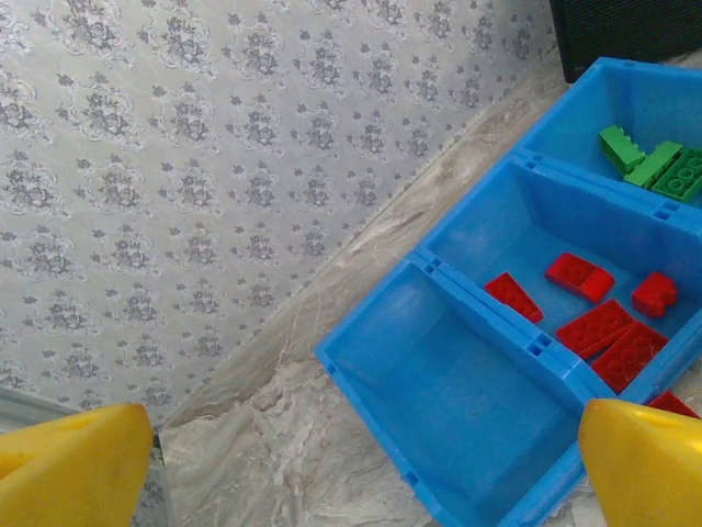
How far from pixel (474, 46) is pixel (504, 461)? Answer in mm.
Approx. 573 millimeters
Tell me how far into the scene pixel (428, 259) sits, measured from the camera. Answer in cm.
Approx. 44.9 centimeters
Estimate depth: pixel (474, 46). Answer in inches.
Approx. 25.5 inches
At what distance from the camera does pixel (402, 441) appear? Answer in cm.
Approx. 39.0 centimeters
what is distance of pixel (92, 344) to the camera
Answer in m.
Approx. 0.587 meters
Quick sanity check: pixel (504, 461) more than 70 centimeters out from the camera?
No
